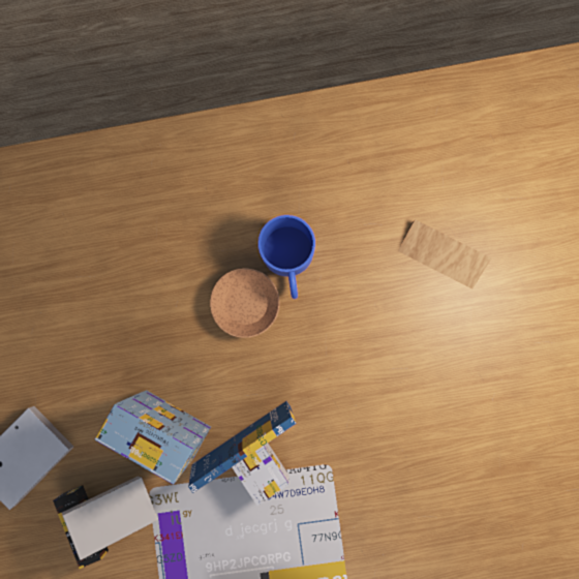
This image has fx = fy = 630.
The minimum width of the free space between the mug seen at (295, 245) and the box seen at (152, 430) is 22.5 cm.
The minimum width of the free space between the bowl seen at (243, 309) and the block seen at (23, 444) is 28.4 cm.
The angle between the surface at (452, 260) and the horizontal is 23 deg.
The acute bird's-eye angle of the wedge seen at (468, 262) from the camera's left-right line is 27 deg.
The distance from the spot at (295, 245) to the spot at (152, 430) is 34.6 cm.
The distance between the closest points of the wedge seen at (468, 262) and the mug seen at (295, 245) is 12.7 cm.
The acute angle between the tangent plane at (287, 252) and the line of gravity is 90 deg.
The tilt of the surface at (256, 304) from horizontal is 0 deg.
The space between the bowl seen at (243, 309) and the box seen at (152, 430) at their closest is 13.5 cm.
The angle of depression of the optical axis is 87 deg.
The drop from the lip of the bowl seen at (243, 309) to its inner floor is 2.2 cm.
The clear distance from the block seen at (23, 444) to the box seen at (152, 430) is 9.3 cm.
